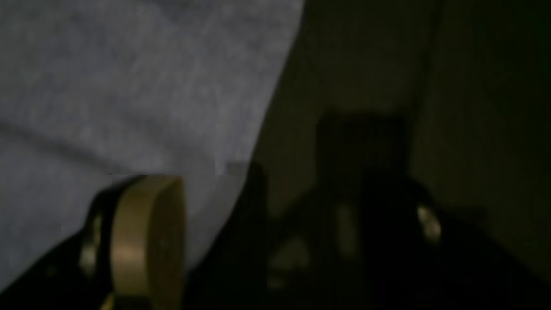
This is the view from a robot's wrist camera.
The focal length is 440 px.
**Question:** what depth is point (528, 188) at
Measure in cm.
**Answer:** It's 18.6 cm away.

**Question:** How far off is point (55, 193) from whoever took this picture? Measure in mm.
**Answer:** It's about 163 mm away.

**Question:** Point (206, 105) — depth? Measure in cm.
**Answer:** Its depth is about 20.1 cm.

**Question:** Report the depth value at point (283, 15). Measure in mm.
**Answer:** I'd estimate 214 mm.

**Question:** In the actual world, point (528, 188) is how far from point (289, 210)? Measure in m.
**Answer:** Estimated: 0.101 m.

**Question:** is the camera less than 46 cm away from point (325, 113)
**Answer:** Yes

